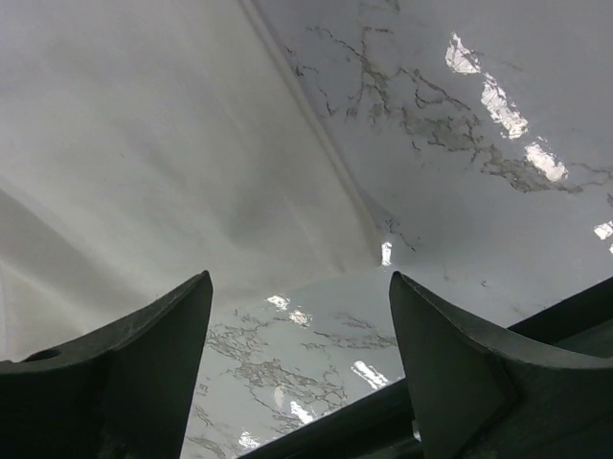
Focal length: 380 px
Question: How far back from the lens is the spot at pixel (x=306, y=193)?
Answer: The spot at pixel (x=306, y=193) sits about 15.2 cm away.

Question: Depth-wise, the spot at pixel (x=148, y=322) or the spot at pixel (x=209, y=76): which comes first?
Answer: The spot at pixel (x=148, y=322), it seems.

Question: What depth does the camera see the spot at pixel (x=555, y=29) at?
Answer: Its depth is about 10.9 cm.

